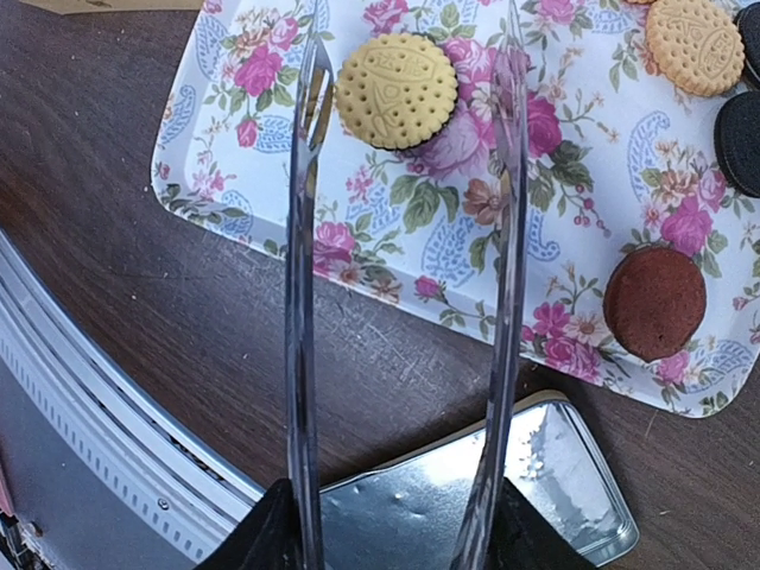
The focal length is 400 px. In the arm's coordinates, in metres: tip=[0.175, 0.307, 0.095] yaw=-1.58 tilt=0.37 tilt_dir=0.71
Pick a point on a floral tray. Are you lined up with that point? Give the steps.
Floral tray: pixel (624, 175)
Spot straight below the gripper: (439, 379)
Offset right in the image ≈ 0.077 m
Offset up in the image ≈ 0.088 m
Image right, in the arm's axes = (cos(yaw), sin(yaw)) = (cos(-1.58), sin(-1.58)) = (-0.009, -1.000)
Image up, in the arm's axes = (-sin(yaw), cos(yaw)) = (1.000, -0.009)
Move = offset right * image right + offset up * image up = 0.077 * (-0.009, -1.000) + 0.088 * (1.000, -0.009) = (0.087, -0.078) m
New position = tip + move = (0.175, 0.307) + (0.087, -0.078) = (0.262, 0.229) m
Length of the move = sqrt(0.087^2 + (-0.078)^2) = 0.117 m
Lined up (within 0.02 m)? 0.117 >= 0.02, so no
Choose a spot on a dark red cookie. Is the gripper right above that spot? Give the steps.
Dark red cookie: pixel (656, 297)
Spot straight below the gripper: (439, 379)
Offset right in the image ≈ 0.087 m
Offset up in the image ≈ 0.041 m
Image right, in the arm's axes = (cos(yaw), sin(yaw)) = (cos(-1.58), sin(-1.58)) = (-0.009, -1.000)
Image up, in the arm's axes = (-sin(yaw), cos(yaw)) = (1.000, -0.009)
Move = offset right * image right + offset up * image up = 0.087 * (-0.009, -1.000) + 0.041 * (1.000, -0.009) = (0.040, -0.087) m
New position = tip + move = (0.175, 0.307) + (0.040, -0.087) = (0.215, 0.220) m
Length of the move = sqrt(0.040^2 + (-0.087)^2) = 0.096 m
Lined up (within 0.02 m)? 0.096 >= 0.02, so no
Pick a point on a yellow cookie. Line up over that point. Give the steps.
Yellow cookie: pixel (397, 83)
Spot straight below the gripper: (439, 379)
Offset right in the image ≈ -0.012 m
Offset up in the image ≈ 0.123 m
Image right, in the arm's axes = (cos(yaw), sin(yaw)) = (cos(-1.58), sin(-1.58)) = (-0.009, -1.000)
Image up, in the arm's axes = (-sin(yaw), cos(yaw)) = (1.000, -0.009)
Move = offset right * image right + offset up * image up = -0.012 * (-0.009, -1.000) + 0.123 * (1.000, -0.009) = (0.123, 0.011) m
New position = tip + move = (0.175, 0.307) + (0.123, 0.011) = (0.298, 0.318) m
Length of the move = sqrt(0.123^2 + 0.011^2) = 0.123 m
Lined up before moving (within 0.02 m)? 0.123 >= 0.02, so no
